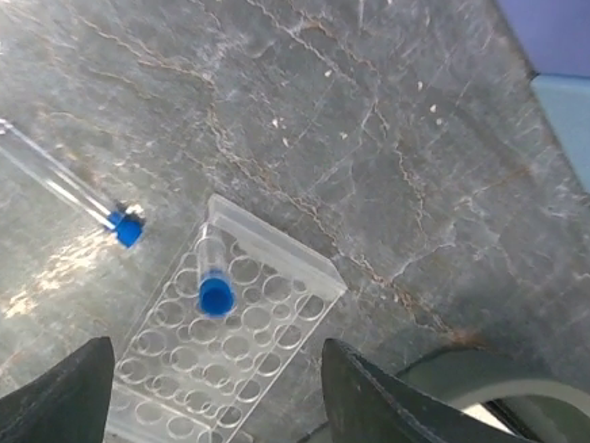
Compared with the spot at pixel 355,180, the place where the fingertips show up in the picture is lower.
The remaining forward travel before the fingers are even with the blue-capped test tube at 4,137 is 13.5 cm.
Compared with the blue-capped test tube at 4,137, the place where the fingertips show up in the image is lower.
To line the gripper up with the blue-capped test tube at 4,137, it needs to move 10.2 cm left.
